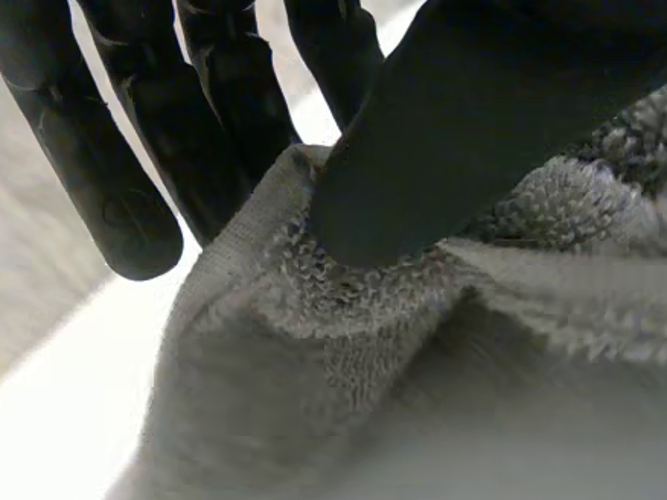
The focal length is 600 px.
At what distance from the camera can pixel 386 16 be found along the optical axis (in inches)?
35.62

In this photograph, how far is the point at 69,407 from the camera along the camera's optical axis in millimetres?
437

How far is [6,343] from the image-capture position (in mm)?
530

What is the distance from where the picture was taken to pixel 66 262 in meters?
0.57

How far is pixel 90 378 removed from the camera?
1.505 ft

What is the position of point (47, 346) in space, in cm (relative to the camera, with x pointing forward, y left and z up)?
(53.9, 26.6, -9.0)

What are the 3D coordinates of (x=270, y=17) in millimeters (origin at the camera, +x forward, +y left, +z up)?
(761, 81, 294)

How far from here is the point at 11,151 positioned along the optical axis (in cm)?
54.6

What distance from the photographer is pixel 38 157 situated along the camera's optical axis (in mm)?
562

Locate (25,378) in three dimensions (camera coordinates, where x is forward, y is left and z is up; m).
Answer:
(0.509, 0.272, -0.114)

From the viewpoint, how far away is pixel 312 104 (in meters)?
0.76

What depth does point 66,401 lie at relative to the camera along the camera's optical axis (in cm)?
44.7
